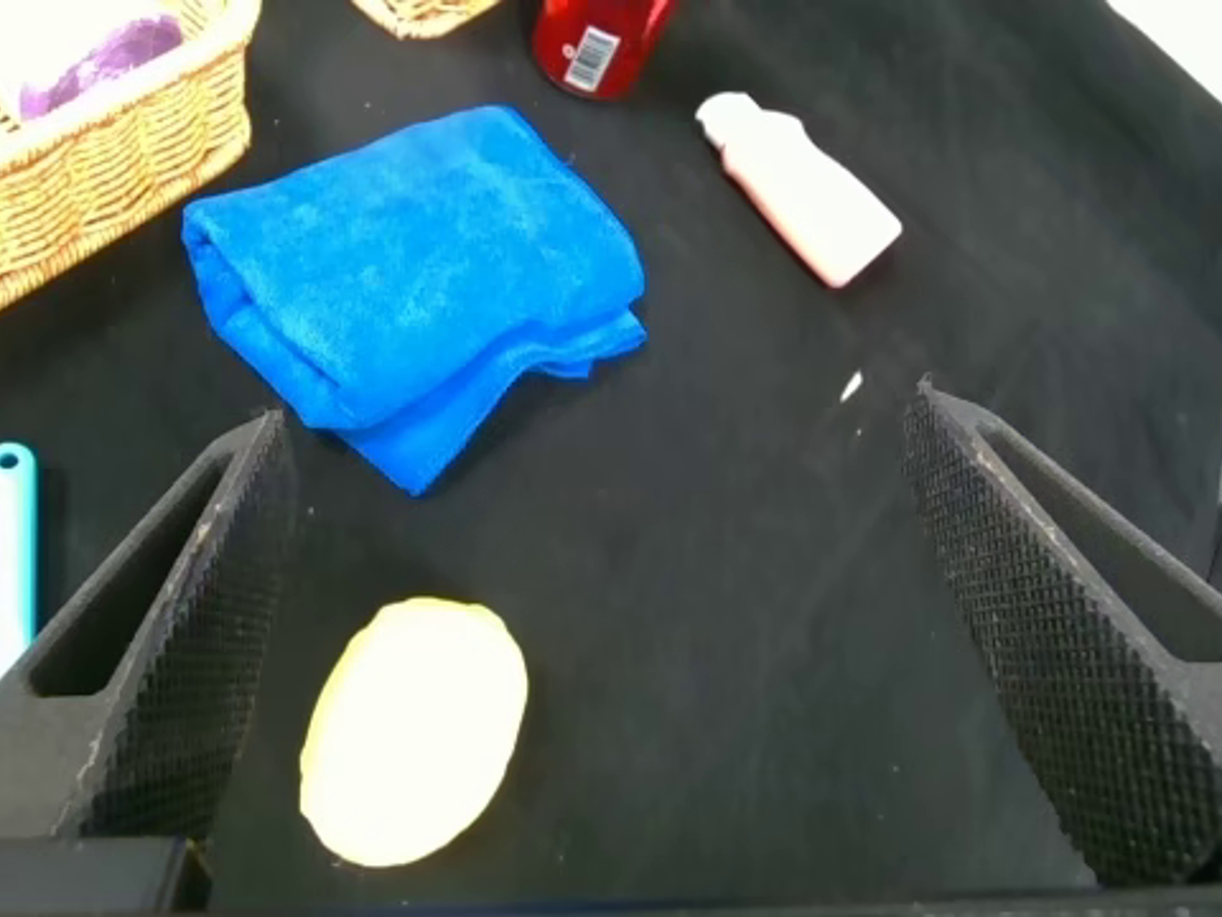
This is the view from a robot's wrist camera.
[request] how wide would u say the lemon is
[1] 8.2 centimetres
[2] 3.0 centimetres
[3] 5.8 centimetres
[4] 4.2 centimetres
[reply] [3] 5.8 centimetres
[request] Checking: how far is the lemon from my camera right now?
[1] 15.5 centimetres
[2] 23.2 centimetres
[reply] [2] 23.2 centimetres
